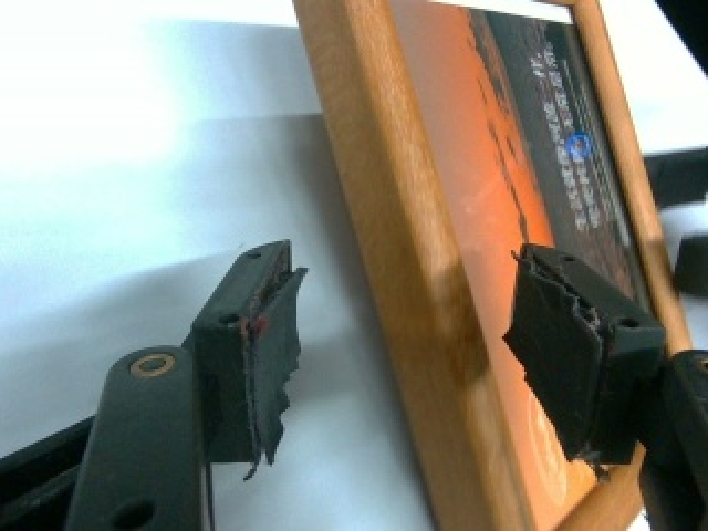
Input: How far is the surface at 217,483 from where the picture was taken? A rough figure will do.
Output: 10 cm
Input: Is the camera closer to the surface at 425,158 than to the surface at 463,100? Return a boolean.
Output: true
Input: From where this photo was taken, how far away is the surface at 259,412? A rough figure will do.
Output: 8 cm
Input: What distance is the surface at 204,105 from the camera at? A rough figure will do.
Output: 14 cm
